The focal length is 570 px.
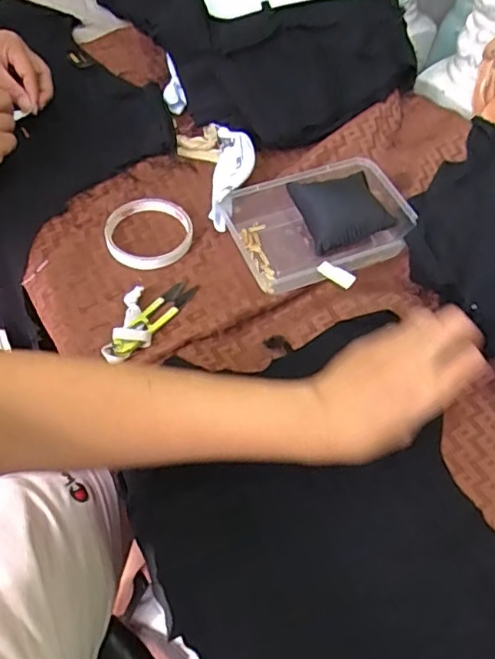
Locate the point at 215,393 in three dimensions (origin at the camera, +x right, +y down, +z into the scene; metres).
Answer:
(-0.020, 0.041, 0.362)

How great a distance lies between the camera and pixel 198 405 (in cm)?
35.5

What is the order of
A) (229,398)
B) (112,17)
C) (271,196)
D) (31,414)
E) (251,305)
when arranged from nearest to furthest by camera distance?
1. (31,414)
2. (229,398)
3. (251,305)
4. (271,196)
5. (112,17)

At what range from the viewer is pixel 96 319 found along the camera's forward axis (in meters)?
0.509

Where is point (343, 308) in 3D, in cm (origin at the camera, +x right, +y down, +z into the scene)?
(9.2, -2.0, 54.5)

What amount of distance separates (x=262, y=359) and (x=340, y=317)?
0.288ft

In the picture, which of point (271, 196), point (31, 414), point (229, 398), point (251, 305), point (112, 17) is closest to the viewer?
point (31, 414)

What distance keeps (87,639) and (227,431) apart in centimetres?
29.0

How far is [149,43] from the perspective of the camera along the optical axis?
0.737m

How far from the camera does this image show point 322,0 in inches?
25.68

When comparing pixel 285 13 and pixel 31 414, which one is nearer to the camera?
pixel 31 414

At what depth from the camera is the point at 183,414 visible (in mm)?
352

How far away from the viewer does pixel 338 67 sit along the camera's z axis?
2.103 feet

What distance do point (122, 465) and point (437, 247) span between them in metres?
0.342

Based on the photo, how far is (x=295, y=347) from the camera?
528 mm

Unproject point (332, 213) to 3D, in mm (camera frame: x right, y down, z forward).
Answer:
(84, -115, 562)

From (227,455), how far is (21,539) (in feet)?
0.813

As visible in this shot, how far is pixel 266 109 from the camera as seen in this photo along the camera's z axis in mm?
634

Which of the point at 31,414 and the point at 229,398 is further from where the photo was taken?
the point at 229,398

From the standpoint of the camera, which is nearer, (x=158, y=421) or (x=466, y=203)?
(x=158, y=421)

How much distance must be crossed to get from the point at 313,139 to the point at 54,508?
47.5 cm

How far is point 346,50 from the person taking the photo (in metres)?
0.642

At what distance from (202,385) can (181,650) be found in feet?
2.543
